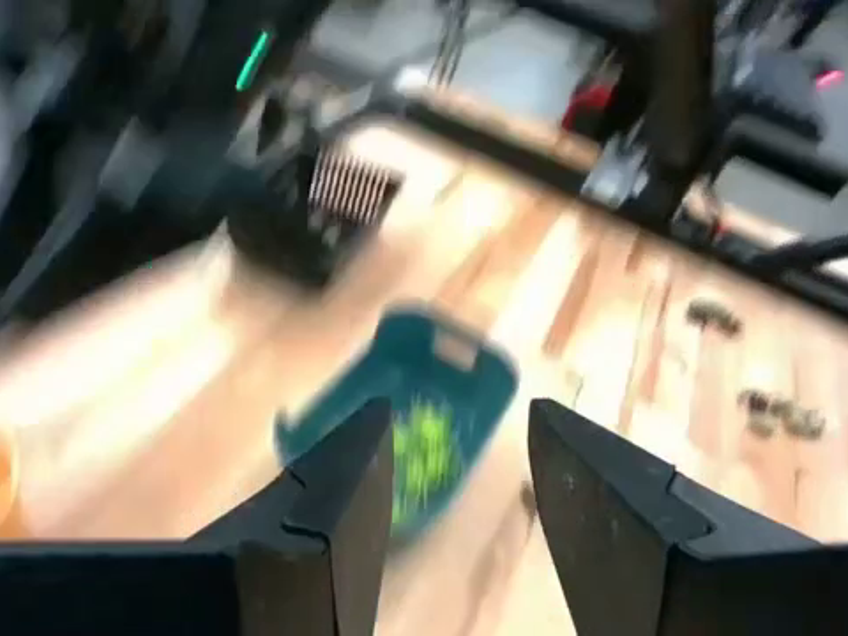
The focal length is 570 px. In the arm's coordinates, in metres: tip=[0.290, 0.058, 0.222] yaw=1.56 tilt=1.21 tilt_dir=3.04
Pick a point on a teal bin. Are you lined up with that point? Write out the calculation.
Teal bin: pixel (431, 364)
Going straight down, the gripper lands: below the image
Offset right in the image ≈ 0.054 m
Offset up in the image ≈ 0.220 m
Image right, in the arm's axes = (cos(yaw), sin(yaw)) = (cos(1.56), sin(1.56)) = (0.011, 1.000)
Image up, in the arm's axes = (-sin(yaw), cos(yaw)) = (-1.000, 0.011)
Move = offset right · image right + offset up · image up = 0.054 · (0.011, 1.000) + 0.220 · (-1.000, 0.011) = (-0.219, 0.056) m
Target = tip + move = (0.290, 0.058) + (-0.219, 0.056) = (0.071, 0.114) m
Length of the move = √((-0.219)² + 0.056²) = 0.226 m
Lined up (within 0.02 m)? 0.226 ≥ 0.02, so no
